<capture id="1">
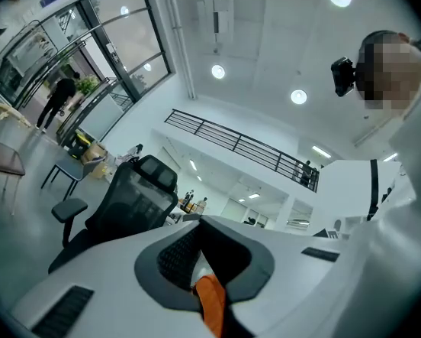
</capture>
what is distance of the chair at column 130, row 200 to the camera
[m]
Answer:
0.72
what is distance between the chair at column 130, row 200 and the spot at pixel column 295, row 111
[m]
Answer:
5.68
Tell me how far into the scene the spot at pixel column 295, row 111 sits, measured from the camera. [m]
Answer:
3.81
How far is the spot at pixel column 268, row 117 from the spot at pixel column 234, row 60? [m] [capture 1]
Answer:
2.61
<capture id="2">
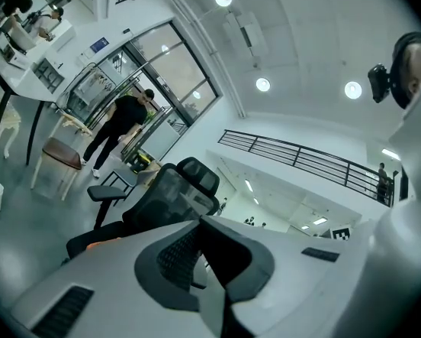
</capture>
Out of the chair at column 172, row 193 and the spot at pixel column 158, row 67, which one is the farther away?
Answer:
spot at pixel column 158, row 67
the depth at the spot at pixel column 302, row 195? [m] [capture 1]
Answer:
3.11
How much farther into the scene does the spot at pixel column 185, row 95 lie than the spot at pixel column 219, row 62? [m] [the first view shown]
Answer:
1.13
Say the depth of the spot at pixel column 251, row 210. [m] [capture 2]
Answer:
6.66
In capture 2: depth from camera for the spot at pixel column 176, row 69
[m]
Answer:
3.04
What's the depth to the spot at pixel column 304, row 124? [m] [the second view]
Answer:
3.38
